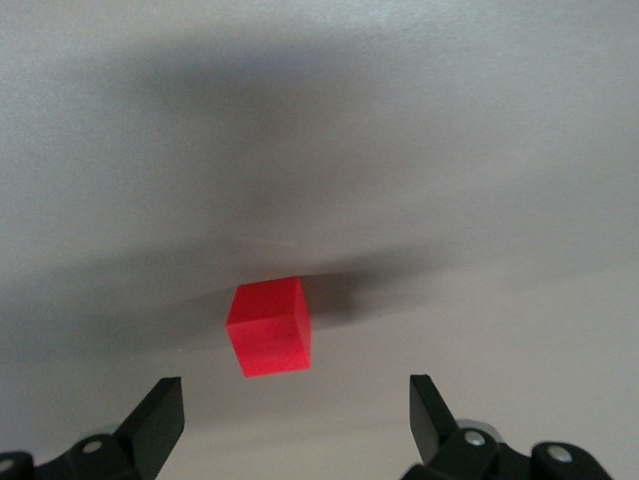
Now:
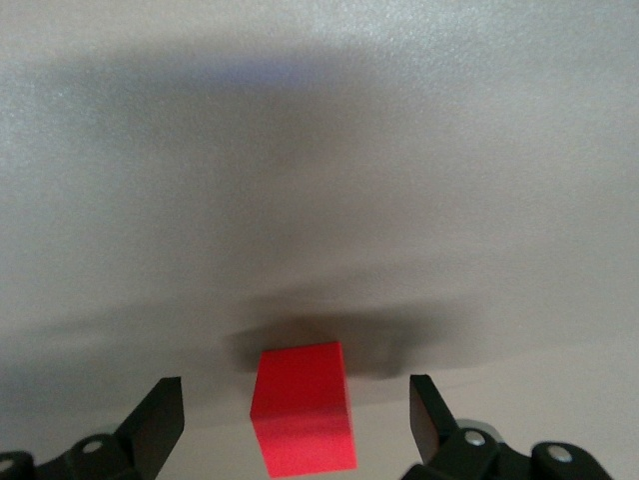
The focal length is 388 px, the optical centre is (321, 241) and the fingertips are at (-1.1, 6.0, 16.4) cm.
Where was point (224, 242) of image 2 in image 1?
[211, 197]
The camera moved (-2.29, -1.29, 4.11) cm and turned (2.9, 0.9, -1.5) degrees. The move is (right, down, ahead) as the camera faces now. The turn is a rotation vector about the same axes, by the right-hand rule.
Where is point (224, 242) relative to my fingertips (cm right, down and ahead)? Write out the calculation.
Match in image 1: (211, 197)
Lens distortion: small
Without the rotation = (211, 197) rotated by (-2.9, -0.9, 1.5) degrees = (206, 214)
Shift in y = 214 - 242 = -28 px
Pixels from centre = 214 - 241 = -27 px
Depth = (focal length * move down - pixels from centre * move ahead) / shift = (388 * (-1.29) - (-27) * 4.11) / (-28) = (-500.52 - (-110.97)) / (-28) = -389.55 / (-28) = 13.9 cm
Right of the camera = (x - centre x) * depth / focal length = (224 - 321) * 13.9 / 388 = -3.5 cm
Down from the camera = (y - centre y) * depth / focal length = (242 - 241) * 13.9 / 388 = 0.0 cm
Offset = (right, down, depth) - fingertips = (-3.5, 0.0, 13.9) - (-1.1, 6.0, 16.4) = (-2.4, -6.0, -2.5) cm
If I closed now, would that point be between the fingertips? no
